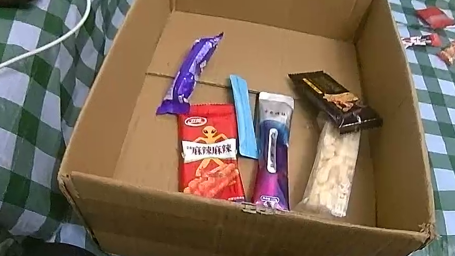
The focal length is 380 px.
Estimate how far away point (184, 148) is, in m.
0.377
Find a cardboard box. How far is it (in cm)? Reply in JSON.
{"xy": [284, 19], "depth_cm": 48.8}
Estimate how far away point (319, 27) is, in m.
0.488
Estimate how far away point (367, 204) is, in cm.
36.5
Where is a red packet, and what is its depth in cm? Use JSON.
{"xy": [210, 172], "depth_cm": 36.4}
